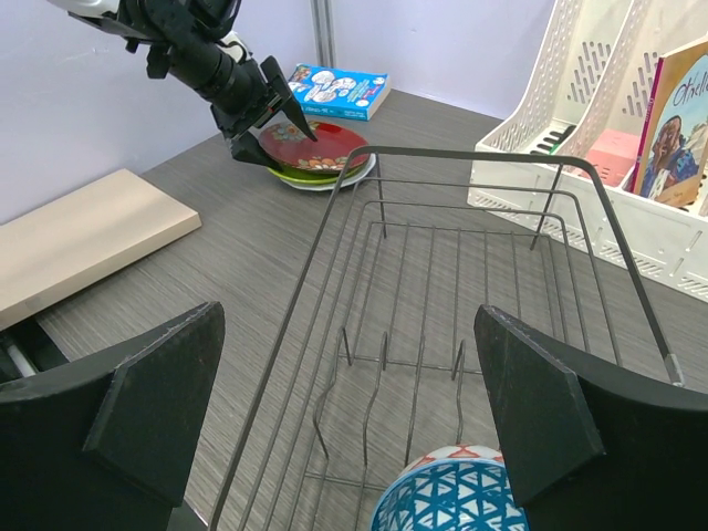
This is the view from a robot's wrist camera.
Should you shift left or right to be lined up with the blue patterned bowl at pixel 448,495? right
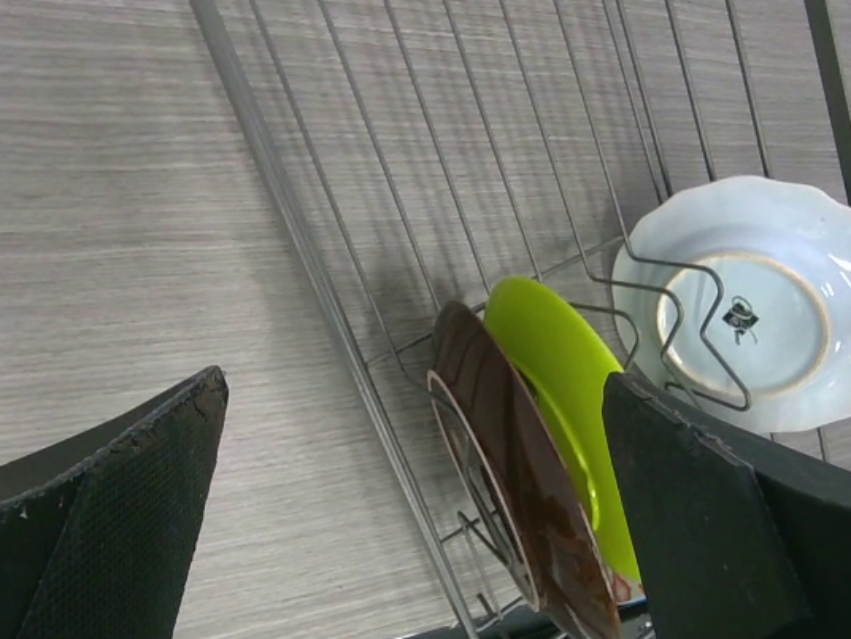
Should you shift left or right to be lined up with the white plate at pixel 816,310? right
